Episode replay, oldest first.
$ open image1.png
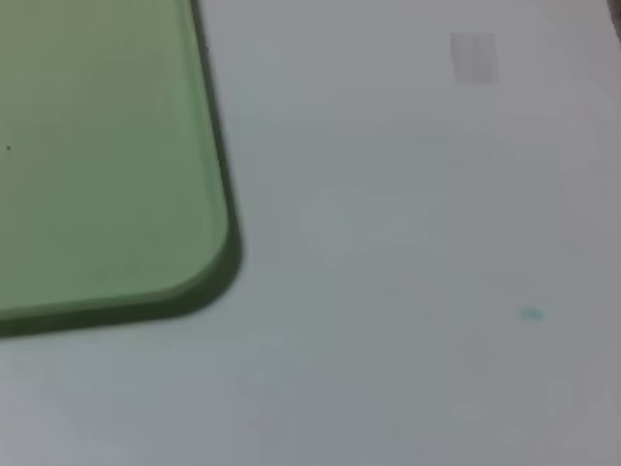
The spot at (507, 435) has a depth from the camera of 377 mm.
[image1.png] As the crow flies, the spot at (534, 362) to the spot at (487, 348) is 17 mm.
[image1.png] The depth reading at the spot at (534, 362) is 395 mm.
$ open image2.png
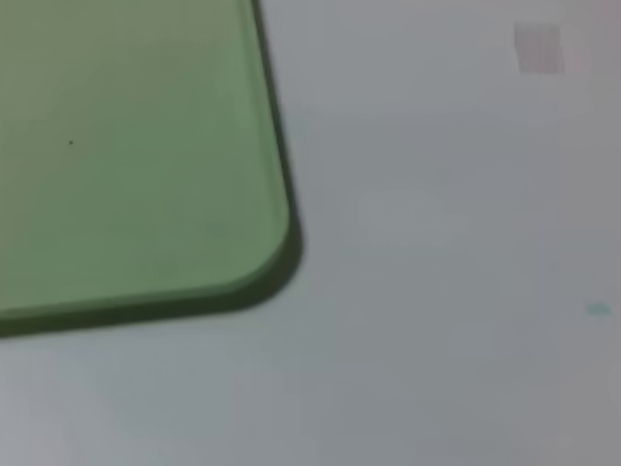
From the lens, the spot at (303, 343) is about 389 mm away.
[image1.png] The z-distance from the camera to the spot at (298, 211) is 427 mm.
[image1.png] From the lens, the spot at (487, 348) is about 396 mm away.
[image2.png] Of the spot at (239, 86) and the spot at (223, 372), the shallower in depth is the spot at (223, 372).
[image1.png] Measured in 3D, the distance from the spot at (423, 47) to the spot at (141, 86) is 127 mm.
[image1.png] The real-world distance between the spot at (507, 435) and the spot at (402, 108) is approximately 154 mm.
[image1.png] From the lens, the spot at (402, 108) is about 463 mm away.
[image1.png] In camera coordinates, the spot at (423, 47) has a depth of 484 mm.
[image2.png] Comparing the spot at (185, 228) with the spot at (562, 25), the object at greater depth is the spot at (562, 25).
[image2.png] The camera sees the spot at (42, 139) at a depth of 436 mm.
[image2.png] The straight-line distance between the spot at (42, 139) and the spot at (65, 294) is 78 mm.
